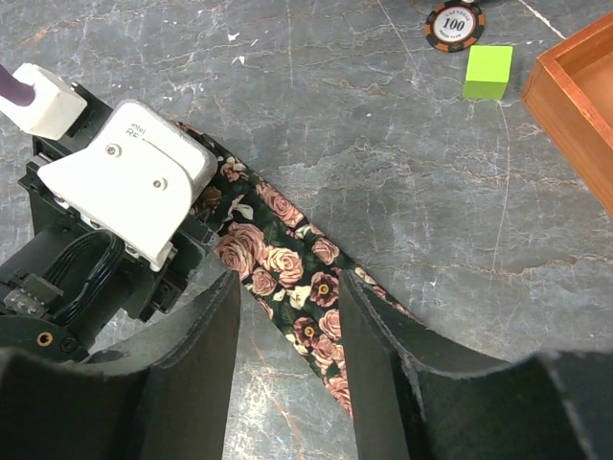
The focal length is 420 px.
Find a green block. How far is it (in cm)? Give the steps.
Position in the image: (490, 57)
Edge pixels: (484, 98), (491, 46)
Apparent size = sqrt((491 - 484)^2 + (98 - 46)^2) = 52 px
Physical size: about 3.2 cm
Distance = focal length * physical size / apparent size = 420 * 3.2 / 52 = 25.8 cm
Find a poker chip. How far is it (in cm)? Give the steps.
Position in the image: (457, 21)
Edge pixels: (425, 26), (484, 26)
Apparent size = 484 - 425 = 59 px
Physical size: about 3.9 cm
Distance = focal length * physical size / apparent size = 420 * 3.9 / 59 = 27.8 cm
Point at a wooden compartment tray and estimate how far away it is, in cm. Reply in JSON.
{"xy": [612, 91], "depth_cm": 25.4}
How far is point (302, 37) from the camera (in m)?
0.331
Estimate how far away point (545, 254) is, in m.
0.253
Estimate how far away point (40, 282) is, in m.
0.187
